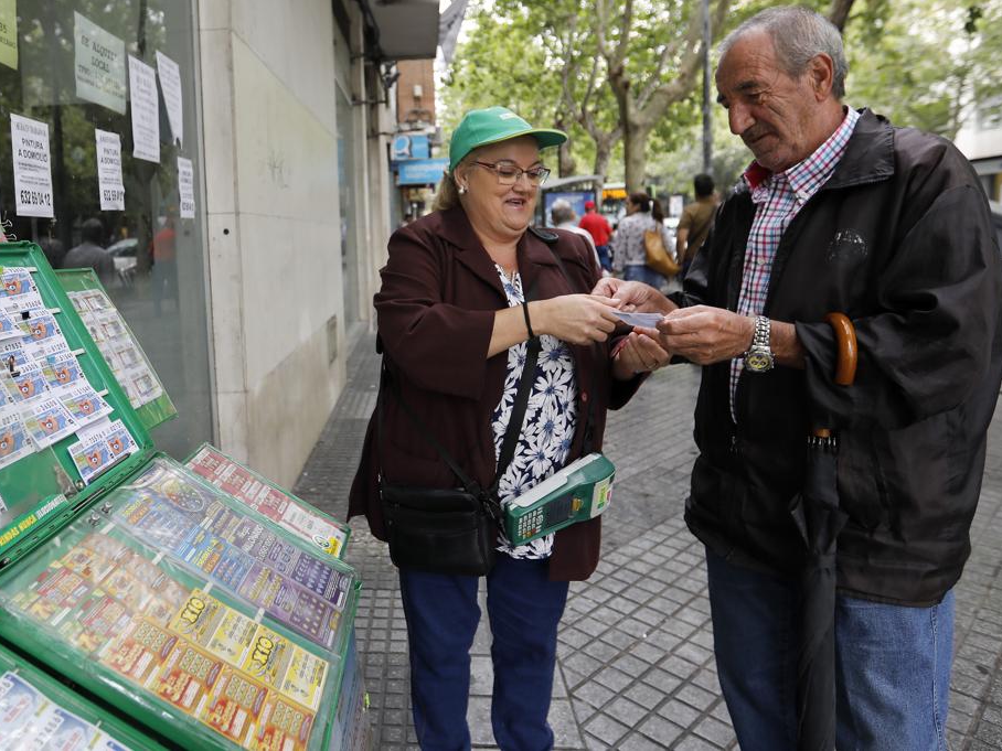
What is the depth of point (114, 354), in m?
1.944
